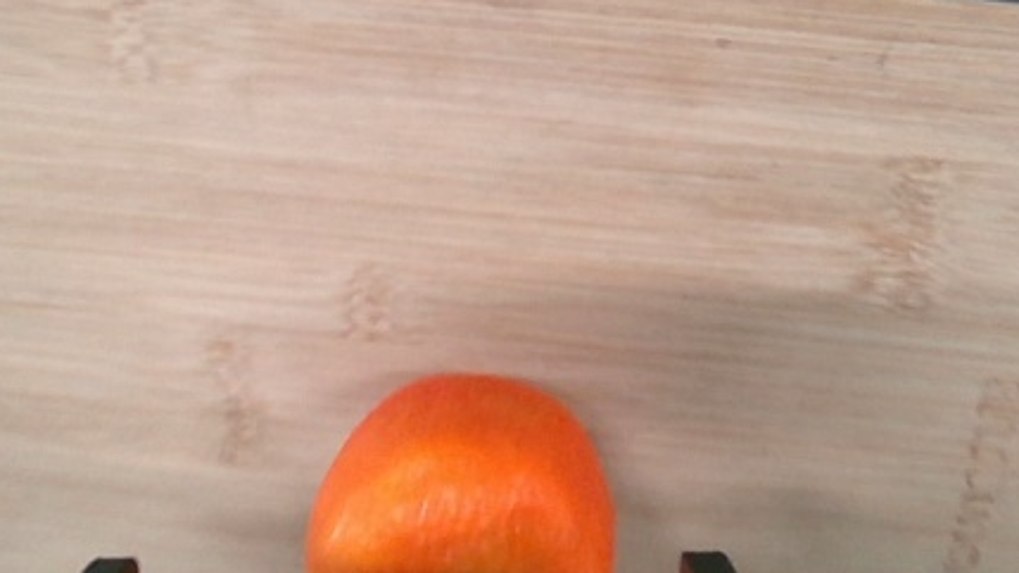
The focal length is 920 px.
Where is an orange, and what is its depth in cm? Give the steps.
Position in the image: (461, 512)
Edges: (307, 539), (614, 539)
Span in pixels = 614 - 307 = 307 px
Actual span ≈ 6.4 cm
Depth = focal length * actual span / span in pixels = 920 * 6.4 / 307 = 19.2 cm
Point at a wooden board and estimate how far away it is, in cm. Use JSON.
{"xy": [146, 198], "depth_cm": 22.1}
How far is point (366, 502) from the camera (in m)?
0.18
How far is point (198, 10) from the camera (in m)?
0.21
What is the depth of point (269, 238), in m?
0.22
